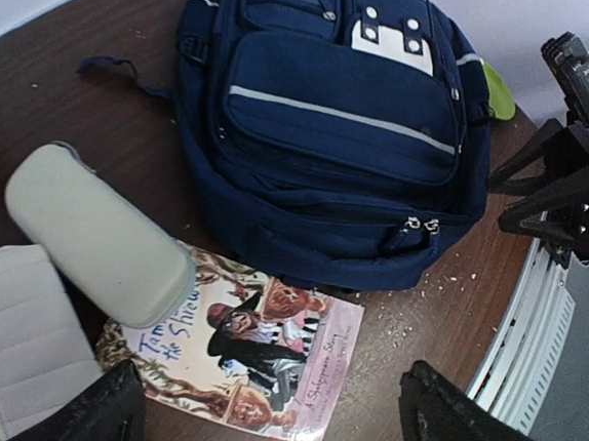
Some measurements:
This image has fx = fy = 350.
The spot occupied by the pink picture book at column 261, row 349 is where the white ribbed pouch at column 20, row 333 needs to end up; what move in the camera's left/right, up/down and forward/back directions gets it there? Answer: right: 6.2 inches, down: 1.2 inches, forward: 3.3 inches
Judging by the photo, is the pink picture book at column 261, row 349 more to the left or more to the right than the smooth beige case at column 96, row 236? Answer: right
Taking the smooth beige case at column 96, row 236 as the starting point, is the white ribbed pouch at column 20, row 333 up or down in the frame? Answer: down
